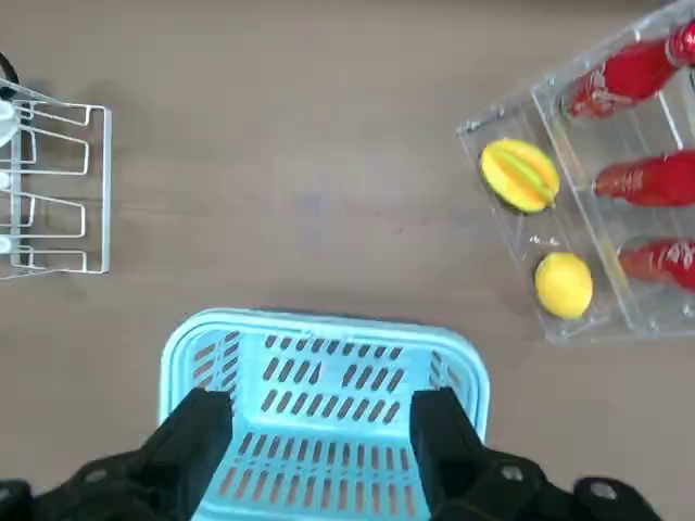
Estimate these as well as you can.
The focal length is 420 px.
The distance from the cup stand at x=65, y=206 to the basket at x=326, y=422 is 47.8 centimeters.
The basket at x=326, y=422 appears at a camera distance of 59.5 centimeters.
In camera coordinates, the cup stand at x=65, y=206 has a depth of 58.6 centimeters.
